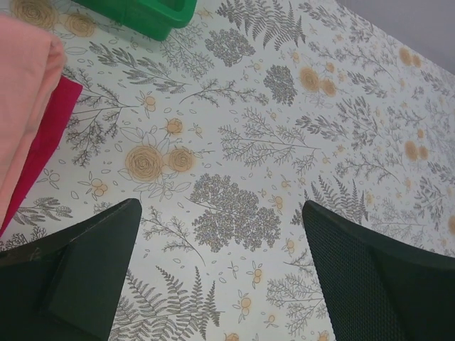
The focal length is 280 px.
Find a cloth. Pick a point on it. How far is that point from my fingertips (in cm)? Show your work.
Where the fingertips would meet: pixel (219, 206), depth: about 14.9 cm
Cloth: pixel (55, 117), depth: about 25.6 cm
Forward = object depth - fingertip depth = 25.6 - 14.9 = 10.7 cm
Right of the fingertips: about -15.3 cm
Down from the fingertips: about -6.9 cm
Distance = sqrt(forward^2 + right^2 + down^2) = sqrt(10.7^2 + (-15.3)^2 + (-6.9)^2) = 19.9 cm
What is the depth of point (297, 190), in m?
0.39
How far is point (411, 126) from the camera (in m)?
0.54
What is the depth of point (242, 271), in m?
0.33
